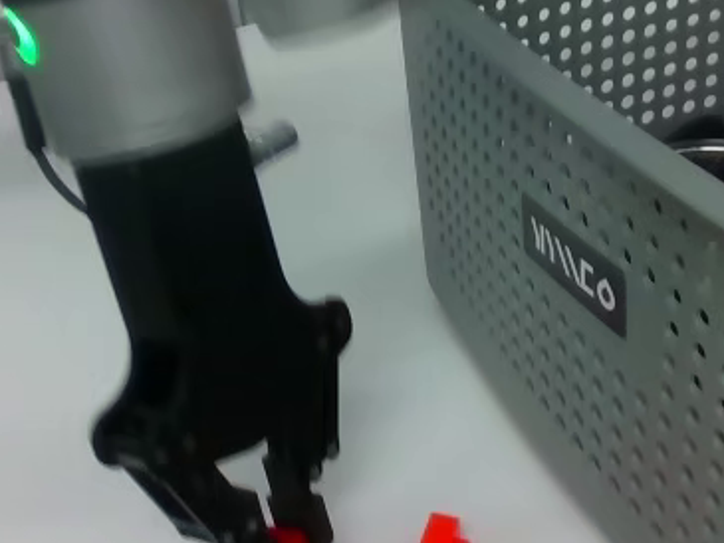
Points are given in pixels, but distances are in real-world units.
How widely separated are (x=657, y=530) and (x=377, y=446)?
0.401 feet

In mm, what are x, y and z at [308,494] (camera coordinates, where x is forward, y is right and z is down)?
(376, -17, 70)

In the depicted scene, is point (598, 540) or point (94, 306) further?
point (94, 306)

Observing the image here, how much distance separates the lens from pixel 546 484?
0.42 metres

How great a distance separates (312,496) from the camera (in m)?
0.38

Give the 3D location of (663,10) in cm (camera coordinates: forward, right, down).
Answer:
(53.4, 13.1, -11.4)

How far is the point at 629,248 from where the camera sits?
0.31 meters

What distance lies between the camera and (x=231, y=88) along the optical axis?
30.4 cm

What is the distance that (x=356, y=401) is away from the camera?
18.34 inches

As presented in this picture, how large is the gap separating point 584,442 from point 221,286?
12.6 cm

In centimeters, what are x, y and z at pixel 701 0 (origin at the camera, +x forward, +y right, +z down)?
(53.8, 14.8, -11.9)

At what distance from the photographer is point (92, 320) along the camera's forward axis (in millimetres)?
525

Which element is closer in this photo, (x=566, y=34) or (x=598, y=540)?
(x=598, y=540)

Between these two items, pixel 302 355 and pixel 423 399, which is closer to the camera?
pixel 302 355

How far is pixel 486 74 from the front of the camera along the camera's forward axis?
0.35 metres

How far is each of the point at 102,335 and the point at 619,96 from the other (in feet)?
0.84

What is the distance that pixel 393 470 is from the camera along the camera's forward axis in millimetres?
433

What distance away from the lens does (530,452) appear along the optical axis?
432 mm

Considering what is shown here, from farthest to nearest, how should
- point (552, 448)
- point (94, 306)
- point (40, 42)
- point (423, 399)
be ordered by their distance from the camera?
point (94, 306) > point (423, 399) > point (552, 448) > point (40, 42)

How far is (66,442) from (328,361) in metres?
0.15

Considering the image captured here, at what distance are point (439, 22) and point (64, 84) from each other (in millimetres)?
126

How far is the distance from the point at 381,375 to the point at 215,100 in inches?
7.92

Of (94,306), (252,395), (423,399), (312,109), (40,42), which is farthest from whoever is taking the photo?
(312,109)
